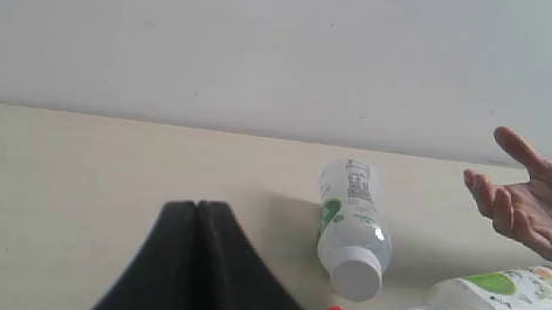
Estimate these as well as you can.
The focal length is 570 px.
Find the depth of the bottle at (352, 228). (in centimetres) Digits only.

46.9

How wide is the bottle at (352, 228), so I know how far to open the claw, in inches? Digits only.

2.2

